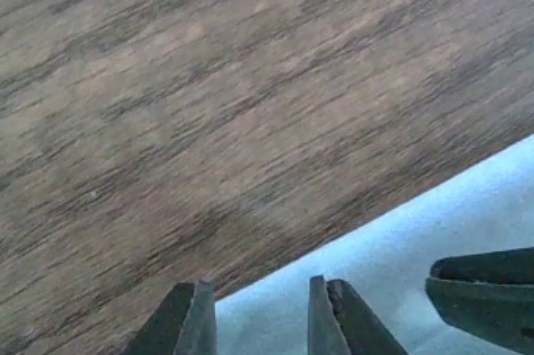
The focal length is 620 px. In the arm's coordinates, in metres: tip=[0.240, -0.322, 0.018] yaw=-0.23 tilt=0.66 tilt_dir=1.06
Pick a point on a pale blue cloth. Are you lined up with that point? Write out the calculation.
Pale blue cloth: pixel (504, 200)
Where the gripper would land if lowered straight down: (254, 311)
Gap right in the picture: about 0.047 m
Gap up in the picture: about 0.018 m
Picture right, in the arm's axes = (cos(yaw), sin(yaw)) = (cos(-0.23), sin(-0.23)) = (0.974, -0.228)
Picture up, in the arm's axes = (-sin(yaw), cos(yaw)) = (0.228, 0.974)
Move = gap right * picture right + gap up * picture up = 0.047 * (0.974, -0.228) + 0.018 * (0.228, 0.974) = (0.050, 0.007) m
Target = tip + move = (0.240, -0.322) + (0.050, 0.007) = (0.290, -0.315) m
Length of the move = sqrt(0.050^2 + 0.007^2) = 0.050 m
Lined up (within 0.02 m)? 0.050 >= 0.02, so no
